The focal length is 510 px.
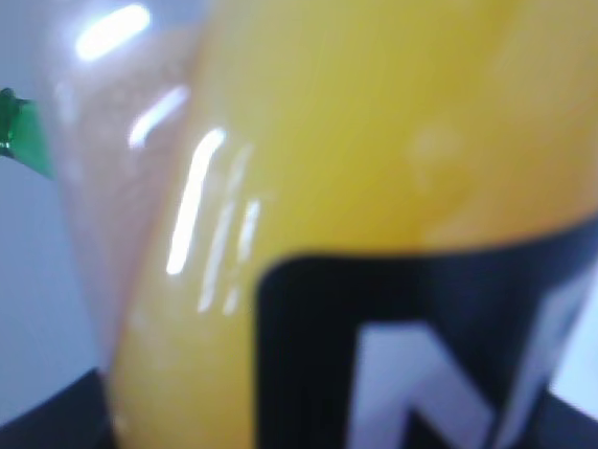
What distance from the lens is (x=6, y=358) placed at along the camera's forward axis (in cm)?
30.4

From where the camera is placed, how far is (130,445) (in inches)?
2.98

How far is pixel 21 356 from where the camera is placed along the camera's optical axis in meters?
0.30

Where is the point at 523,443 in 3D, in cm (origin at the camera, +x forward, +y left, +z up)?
(6.8, -2.9, -2.8)

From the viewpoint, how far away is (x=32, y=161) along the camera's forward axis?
0.22m

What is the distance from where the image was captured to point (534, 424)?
7.4cm

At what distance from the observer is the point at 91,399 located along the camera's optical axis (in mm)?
78

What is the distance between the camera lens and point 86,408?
0.07 metres

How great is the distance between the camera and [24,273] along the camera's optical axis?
0.30 metres

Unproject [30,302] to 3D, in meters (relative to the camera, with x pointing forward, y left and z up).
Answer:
(0.302, 0.156, -0.045)

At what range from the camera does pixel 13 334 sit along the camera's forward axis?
304mm

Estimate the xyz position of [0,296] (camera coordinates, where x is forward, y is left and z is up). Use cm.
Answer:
(30.3, 17.4, -4.2)
